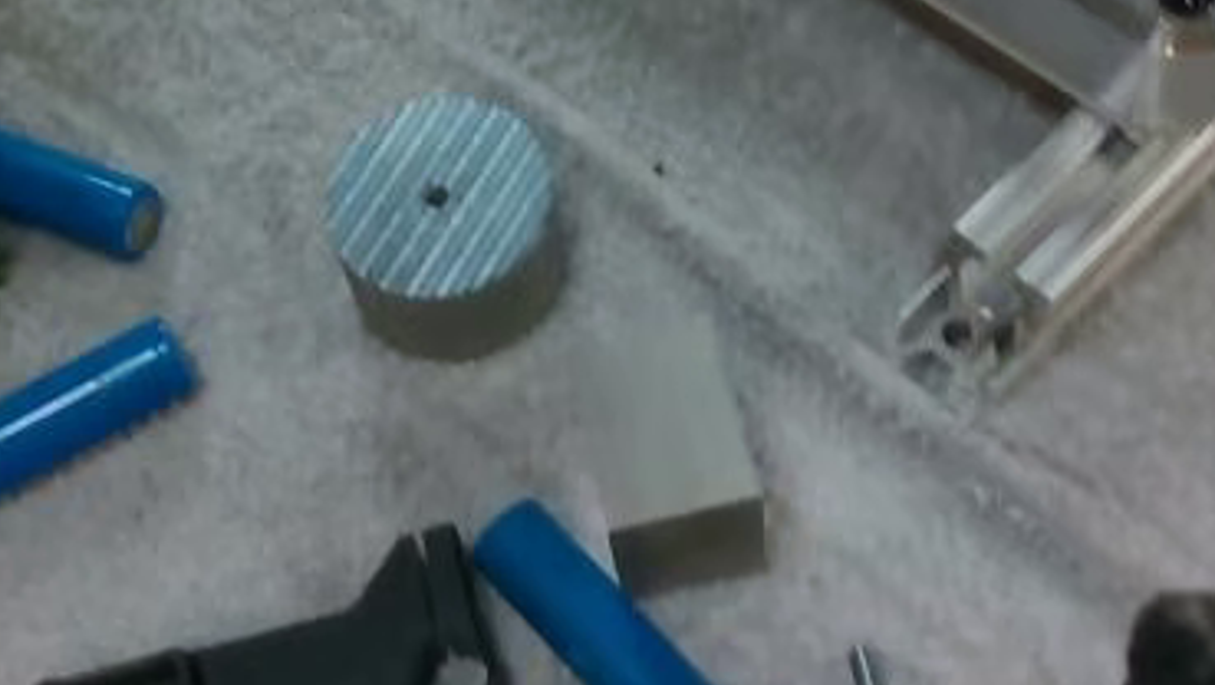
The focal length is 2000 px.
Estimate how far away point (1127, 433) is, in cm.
40.1
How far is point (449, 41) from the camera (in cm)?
47.9
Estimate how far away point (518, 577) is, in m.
0.393
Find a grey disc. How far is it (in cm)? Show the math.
Position in the image: (439, 202)
Edge pixels: (423, 100), (466, 357)
Apparent size = √((466 − 423)² + (357 − 100)²) = 261 px
Actual size ≈ 5.7 cm
Depth = focal length × actual size / apparent size = 2000 × 5.7 / 261 = 43.7 cm
